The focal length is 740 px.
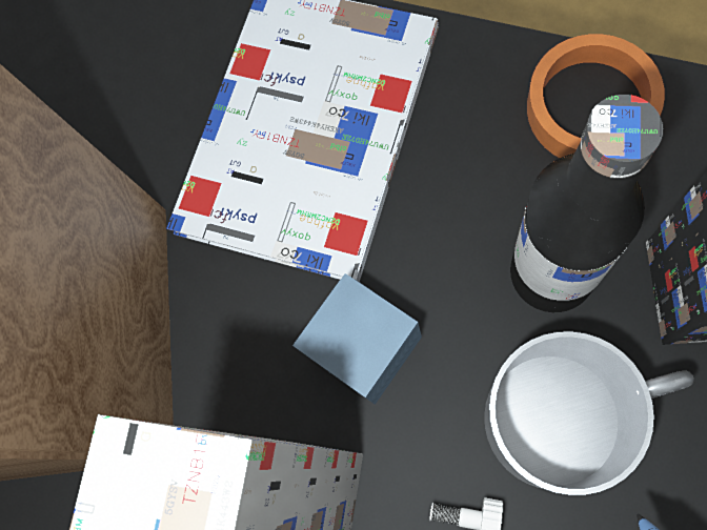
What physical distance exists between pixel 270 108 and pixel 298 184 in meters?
0.067

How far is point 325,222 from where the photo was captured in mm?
534

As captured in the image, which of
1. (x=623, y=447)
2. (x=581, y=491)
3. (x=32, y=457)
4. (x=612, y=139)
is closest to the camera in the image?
(x=612, y=139)

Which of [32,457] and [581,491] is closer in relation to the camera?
[32,457]

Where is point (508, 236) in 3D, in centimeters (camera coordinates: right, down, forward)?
(11.2, -2.1, 52.8)

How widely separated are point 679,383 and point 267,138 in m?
0.332

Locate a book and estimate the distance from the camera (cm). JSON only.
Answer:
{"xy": [306, 133], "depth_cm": 55.5}

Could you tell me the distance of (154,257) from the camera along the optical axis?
53.2 cm

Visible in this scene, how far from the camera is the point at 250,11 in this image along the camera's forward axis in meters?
0.590

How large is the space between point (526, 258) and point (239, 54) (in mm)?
289

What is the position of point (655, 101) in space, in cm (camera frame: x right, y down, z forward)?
(21.4, -11.6, 51.5)

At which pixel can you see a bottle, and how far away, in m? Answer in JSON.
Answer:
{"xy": [586, 206], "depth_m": 0.346}

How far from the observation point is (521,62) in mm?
563

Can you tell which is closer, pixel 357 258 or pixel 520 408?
pixel 520 408

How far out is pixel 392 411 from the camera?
1.663 feet

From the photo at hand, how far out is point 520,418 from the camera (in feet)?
1.609

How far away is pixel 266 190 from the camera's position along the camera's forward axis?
1.795ft

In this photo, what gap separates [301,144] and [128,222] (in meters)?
0.139

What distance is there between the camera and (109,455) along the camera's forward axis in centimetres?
23.3
